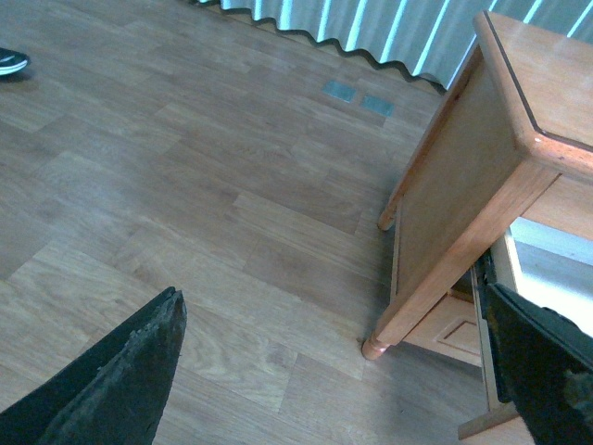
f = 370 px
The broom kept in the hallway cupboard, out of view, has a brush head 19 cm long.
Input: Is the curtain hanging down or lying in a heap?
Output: Hanging down
Input: Which is at less depth: the nightstand at 482,185 or point 382,163?
Output: nightstand at 482,185
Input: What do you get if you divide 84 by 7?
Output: Dividing 84 by 7 gives 12.
Input: farther from camera: point 264,168 than point 227,324?
Output: Yes.
Input: distance from the nightstand at 482,185 to point 264,168, in mm? No need to be exact.
Output: 701
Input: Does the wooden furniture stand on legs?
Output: Yes, it does
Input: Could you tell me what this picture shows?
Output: It looks down on a plank floor with a brown wooden piece of furniture on the right, a pale bluish-green curtain at the top, and two dark gripper fingers at the lower edges.
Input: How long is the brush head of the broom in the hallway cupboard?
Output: 19 cm
